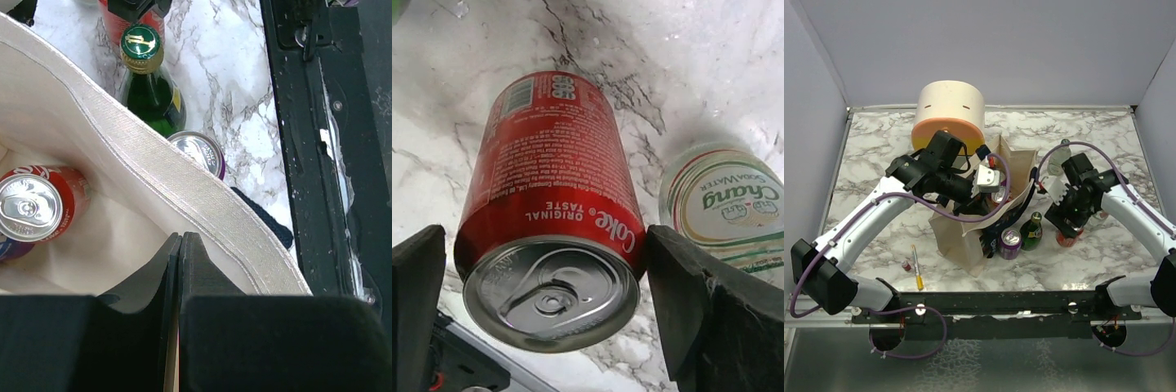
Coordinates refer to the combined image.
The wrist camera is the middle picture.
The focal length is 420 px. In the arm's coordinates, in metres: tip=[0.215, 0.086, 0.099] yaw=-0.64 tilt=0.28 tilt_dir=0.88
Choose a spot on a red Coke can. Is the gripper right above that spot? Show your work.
Red Coke can: at (547, 242)
Where the gripper would land: (545, 231)
Offset right in the image ≈ 0.001 m
Offset up in the image ≈ 0.017 m (as if seen from straight overhead; perspective puts the point's pixel below the landing spot)
Image right, in the arm's axes = (cos(yaw), sin(yaw)) = (cos(-0.64), sin(-0.64)) = (0.802, -0.597)
Image up, in the arm's axes = (-sin(yaw), cos(yaw)) = (0.597, 0.802)
Move = offset right × image right + offset up × image up = 0.001 × (0.802, -0.597) + 0.017 × (0.597, 0.802) = (0.011, 0.013) m
New position = tip + move = (0.215, 0.086) + (0.011, 0.013) = (0.226, 0.099) m
Distance to move = √(0.011² + 0.013²) = 0.017 m
Lined up (within 0.02 m)? 0.017 < 0.02, so yes
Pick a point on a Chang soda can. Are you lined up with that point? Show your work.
Chang soda can: at (744, 217)
Where the gripper would land: (545, 231)
Offset right in the image ≈ 0.083 m
Offset up in the image ≈ -0.011 m (as if seen from straight overhead; perspective puts the point's pixel above the landing spot)
Image right, in the arm's axes = (cos(yaw), sin(yaw)) = (cos(-0.64), sin(-0.64)) = (0.802, -0.597)
Image up, in the arm's axes = (-sin(yaw), cos(yaw)) = (0.597, 0.802)
Move = offset right × image right + offset up × image up = 0.083 × (0.802, -0.597) + (-0.011) × (0.597, 0.802) = (0.060, -0.058) m
New position = tip + move = (0.215, 0.086) + (0.060, -0.058) = (0.275, 0.028) m
Distance to move = √(0.060² + (-0.058)²) = 0.083 m
Lined up (within 0.02 m)? 0.083 ≥ 0.02, so no
